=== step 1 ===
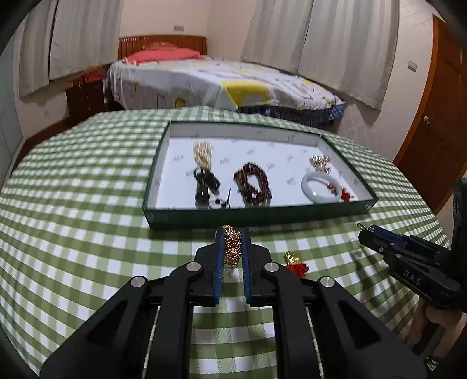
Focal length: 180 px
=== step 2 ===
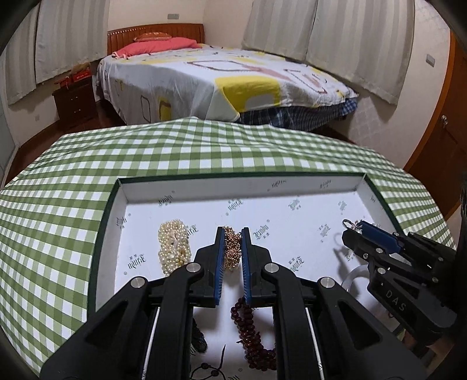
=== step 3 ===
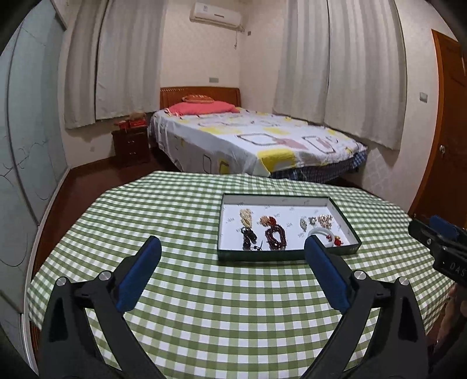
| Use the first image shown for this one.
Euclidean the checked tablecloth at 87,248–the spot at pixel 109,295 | 0.06 m. |
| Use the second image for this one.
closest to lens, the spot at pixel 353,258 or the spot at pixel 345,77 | The spot at pixel 353,258. |
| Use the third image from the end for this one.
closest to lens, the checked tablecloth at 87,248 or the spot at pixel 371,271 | The checked tablecloth at 87,248. |
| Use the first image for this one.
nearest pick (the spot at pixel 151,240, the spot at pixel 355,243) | The spot at pixel 151,240. |
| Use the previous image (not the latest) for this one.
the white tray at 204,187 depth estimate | 0.19 m. |
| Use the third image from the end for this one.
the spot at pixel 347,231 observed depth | 0.21 m. |
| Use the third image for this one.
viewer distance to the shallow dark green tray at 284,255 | 0.33 m. |
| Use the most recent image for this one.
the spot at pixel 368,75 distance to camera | 1.07 m. |
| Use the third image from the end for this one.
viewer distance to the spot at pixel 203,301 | 0.06 m. |
